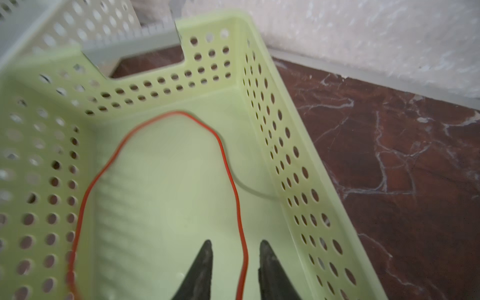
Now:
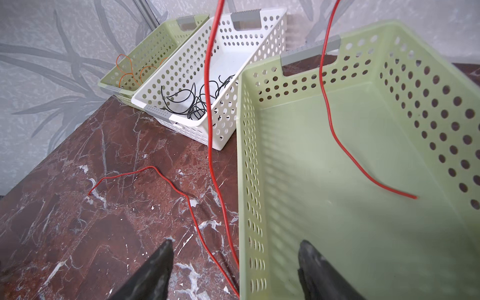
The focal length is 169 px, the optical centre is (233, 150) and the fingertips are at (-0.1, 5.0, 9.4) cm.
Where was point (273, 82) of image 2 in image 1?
[94, 88]
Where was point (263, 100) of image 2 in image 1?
[93, 113]
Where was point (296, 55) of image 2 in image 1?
[114, 48]
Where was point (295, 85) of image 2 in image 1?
[137, 91]
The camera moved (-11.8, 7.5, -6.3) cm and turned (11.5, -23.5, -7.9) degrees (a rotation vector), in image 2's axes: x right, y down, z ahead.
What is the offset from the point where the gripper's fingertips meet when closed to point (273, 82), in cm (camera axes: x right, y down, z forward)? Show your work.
In image 1: (94, 88)
Lens distortion: small
With the camera's turn undone = (94, 88) rotated by (-11.5, 23.5, 7.9) degrees = (194, 122)
Parallax in x = 194 - 273 = -79 px
Pixels from centre = 194 - 233 = -39 px
Depth = (focal length * move right - pixels from centre * move ahead) / parallax = (169 * (-11.8) - (-39) * (-6.3)) / (-79) = (-1994.2 - 245.7) / (-79) = -2239.9 / (-79) = 28.4 cm
Right of the camera ≈ 6.7 cm
Down from the camera ≈ -10.8 cm
Offset = (right, down, depth) - fingertips = (6.7, -10.8, 28.4) - (-0.1, 5.0, 9.4) = (6.8, -15.8, 19.0) cm
Between the fingers? no
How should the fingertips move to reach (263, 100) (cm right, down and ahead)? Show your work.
In image 1: (93, 113)
Lens distortion: small
With the camera's turn undone = (93, 113) rotated by (-11.5, 23.5, 7.9) degrees = (189, 141)
Parallax in x = 189 - 263 = -74 px
Pixels from centre = 189 - 233 = -44 px
Depth = (focal length * move right - pixels from centre * move ahead) / parallax = (169 * (-11.8) - (-44) * (-6.3)) / (-74) = (-1994.2 - 277.2) / (-74) = -2271.4 / (-74) = 30.7 cm
Right of the camera ≈ 5.3 cm
Down from the camera ≈ -8.5 cm
Offset = (right, down, depth) - fingertips = (5.3, -8.5, 30.7) - (-0.1, 5.0, 9.4) = (5.4, -13.5, 21.3) cm
Between the fingers? no
